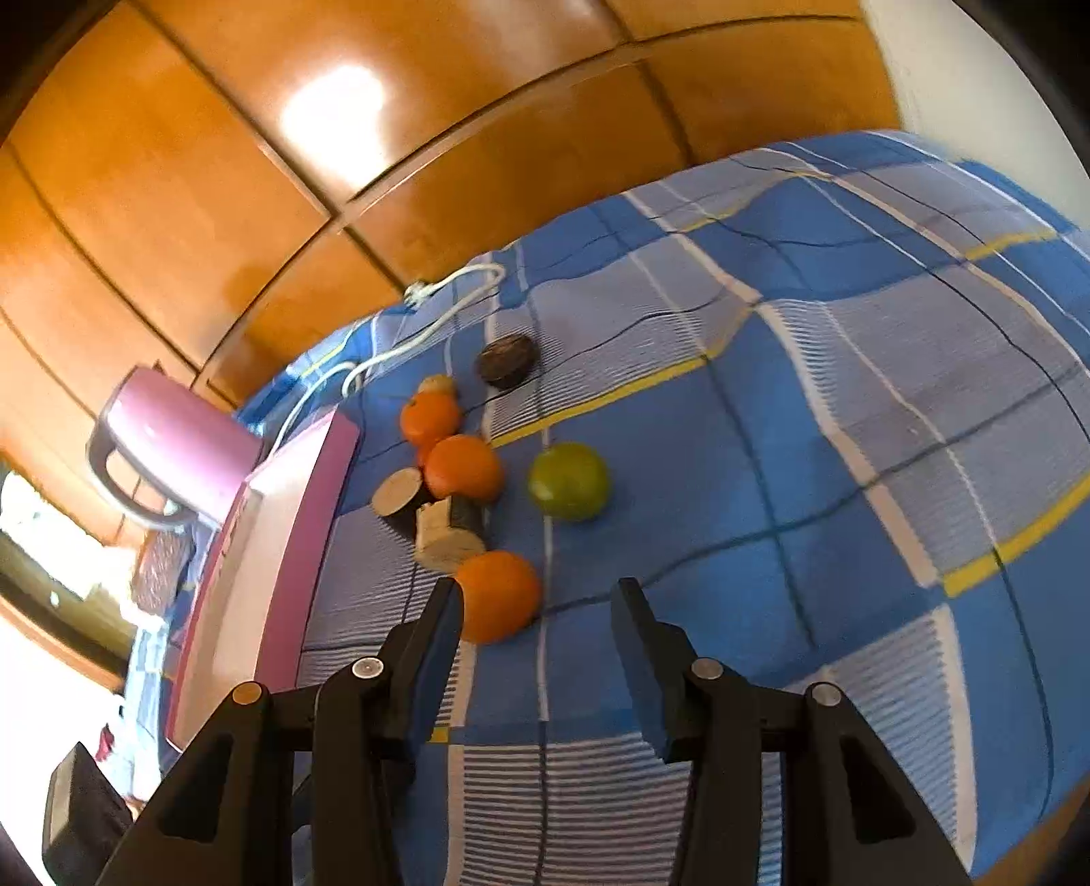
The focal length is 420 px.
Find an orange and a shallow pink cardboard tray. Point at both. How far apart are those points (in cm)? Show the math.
Orange: at (501, 589), depth ≈ 14.6 cm
Shallow pink cardboard tray: at (247, 625), depth ≈ 27.1 cm
Offset in the image plane ≈ 24.1 cm
Depth offset = 27.1 - 14.6 = 12.5 cm
Total distance = √(offset in the image plane² + depth offset²) = √(24.1² + 12.5²) = 27.1 cm
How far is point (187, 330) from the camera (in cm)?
46.1
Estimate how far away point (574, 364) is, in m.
0.247
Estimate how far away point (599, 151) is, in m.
0.360
